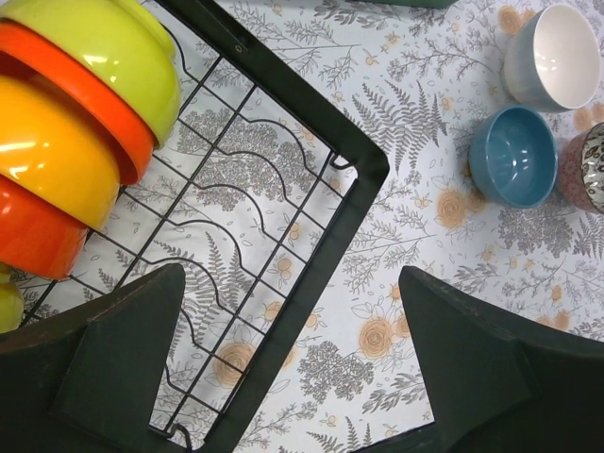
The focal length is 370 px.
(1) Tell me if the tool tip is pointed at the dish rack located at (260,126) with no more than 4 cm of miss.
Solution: No.
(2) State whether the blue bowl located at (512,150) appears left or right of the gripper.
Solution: Right.
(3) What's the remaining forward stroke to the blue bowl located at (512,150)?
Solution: 27.8 cm.
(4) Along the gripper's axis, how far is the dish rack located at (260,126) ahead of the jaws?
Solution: 20.9 cm.
